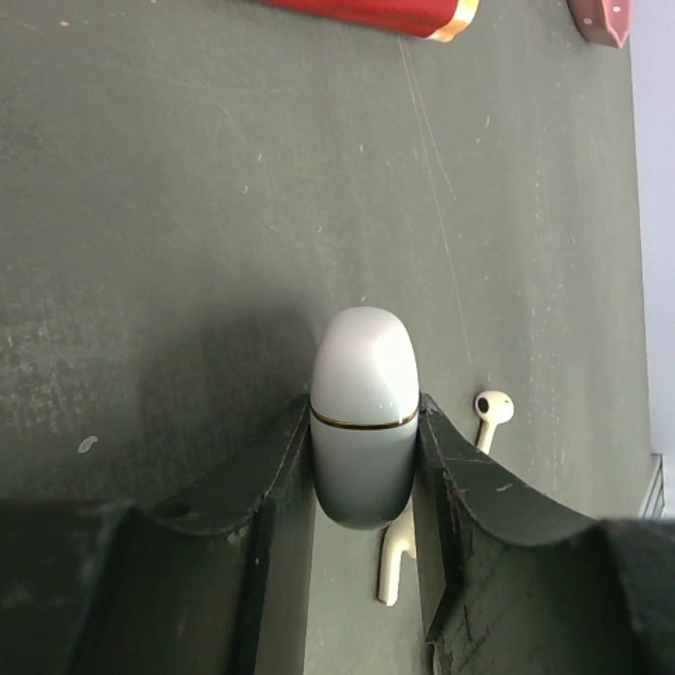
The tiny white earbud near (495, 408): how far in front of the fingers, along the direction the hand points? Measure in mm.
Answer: 53
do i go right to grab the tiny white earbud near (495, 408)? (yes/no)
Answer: yes
